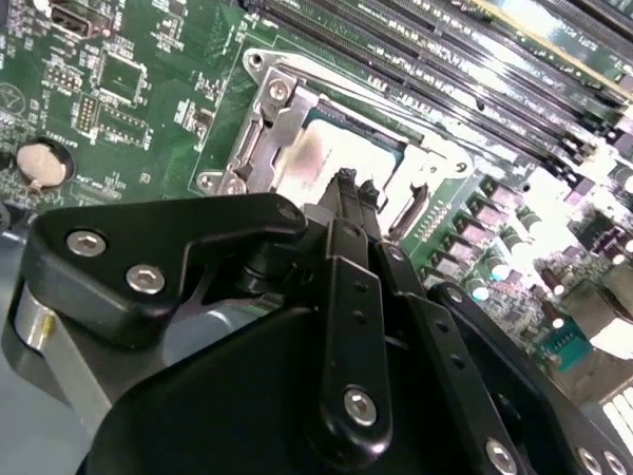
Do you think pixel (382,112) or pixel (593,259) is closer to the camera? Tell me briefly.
Depth-wise, of pixel (382,112) and pixel (593,259), the nearer is pixel (382,112).
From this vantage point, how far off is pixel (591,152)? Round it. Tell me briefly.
From the viewpoint of this photo, pixel (591,152) is 16 cm away.
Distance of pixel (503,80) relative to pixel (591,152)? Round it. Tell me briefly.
The 3D distance between pixel (591,152) and pixel (503,80) comes to 4 cm.
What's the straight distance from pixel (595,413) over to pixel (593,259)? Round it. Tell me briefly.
The estimated distance from pixel (593,259) to pixel (595,413) is 7 cm.
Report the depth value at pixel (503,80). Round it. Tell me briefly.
Pixel (503,80) appears at a camera distance of 16 cm.
